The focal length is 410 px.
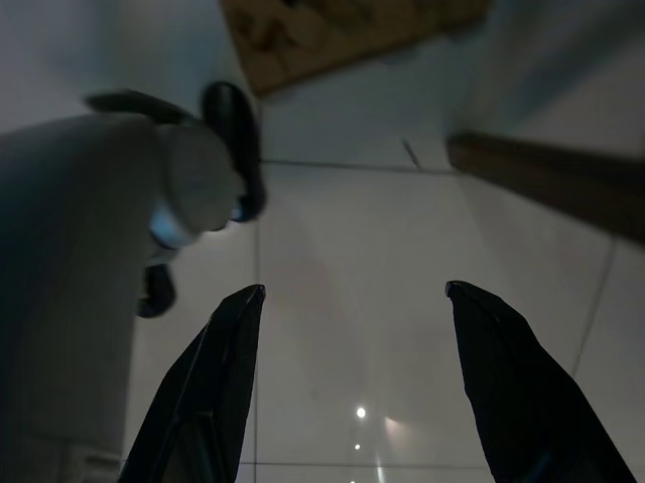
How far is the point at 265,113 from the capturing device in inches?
21.74

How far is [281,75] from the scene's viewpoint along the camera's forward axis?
20.93 inches

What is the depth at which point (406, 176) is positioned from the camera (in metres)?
0.599

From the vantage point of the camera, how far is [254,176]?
553 millimetres

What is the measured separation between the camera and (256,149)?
554 millimetres

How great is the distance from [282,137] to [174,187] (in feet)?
1.110

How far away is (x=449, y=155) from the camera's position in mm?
588

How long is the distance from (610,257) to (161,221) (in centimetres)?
69.5

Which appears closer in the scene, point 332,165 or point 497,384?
point 497,384

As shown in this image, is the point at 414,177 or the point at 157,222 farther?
the point at 414,177

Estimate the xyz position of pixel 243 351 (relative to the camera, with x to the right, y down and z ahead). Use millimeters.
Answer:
(-17, 25, 89)

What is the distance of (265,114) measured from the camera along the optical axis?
552 millimetres

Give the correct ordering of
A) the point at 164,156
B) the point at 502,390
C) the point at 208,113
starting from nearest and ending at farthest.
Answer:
the point at 502,390, the point at 164,156, the point at 208,113

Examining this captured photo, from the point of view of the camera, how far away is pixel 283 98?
1.791 ft

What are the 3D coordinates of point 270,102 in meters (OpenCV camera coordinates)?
(-0.070, -0.181, 0.548)

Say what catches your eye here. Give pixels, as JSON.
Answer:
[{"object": "table leg", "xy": [544, 181]}, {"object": "cardboard packing", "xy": [343, 29]}]

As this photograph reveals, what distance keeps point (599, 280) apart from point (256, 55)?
632 millimetres

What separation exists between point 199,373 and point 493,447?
62 millimetres
